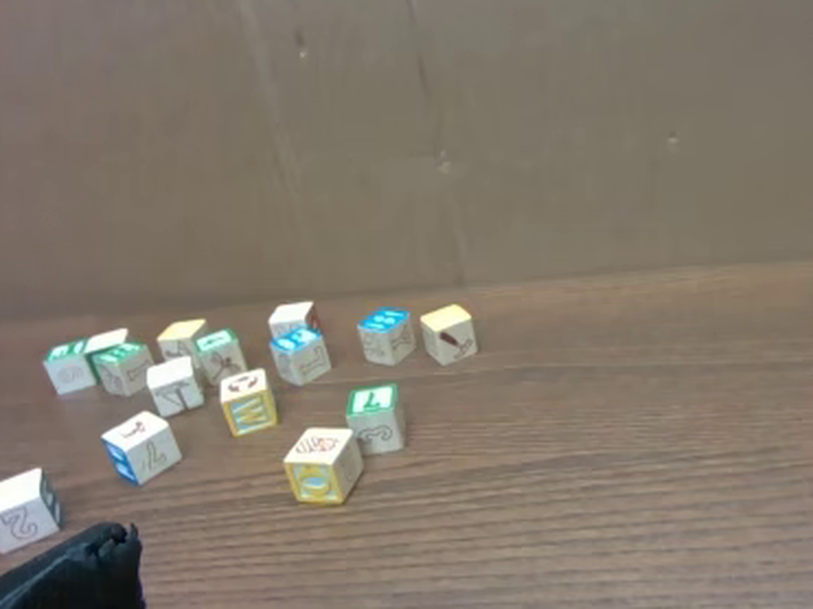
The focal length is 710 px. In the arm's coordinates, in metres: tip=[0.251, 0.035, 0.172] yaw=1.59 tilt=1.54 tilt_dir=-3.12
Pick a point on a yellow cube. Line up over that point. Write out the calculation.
Yellow cube: at (246, 395)
Where the gripper would land: below the image
Gap right in the image ≈ -0.205 m
Gap up in the image ≈ 0.325 m
Image right, in the arm's axes = (cos(yaw), sin(yaw)) = (cos(1.59), sin(1.59)) = (-0.019, 1.000)
Image up, in the arm's axes = (-sin(yaw), cos(yaw)) = (-1.000, -0.019)
Move = gap right × image right + gap up × image up = -0.205 × (-0.019, 1.000) + 0.325 × (-1.000, -0.019) = (-0.321, -0.211) m
New position = tip + move = (0.251, 0.035) + (-0.321, -0.211) = (-0.070, -0.176) m
Length of the move = √((-0.321)² + (-0.211)²) = 0.384 m
Lined up before the move (within 0.02 m)? 0.384 ≥ 0.02, so no
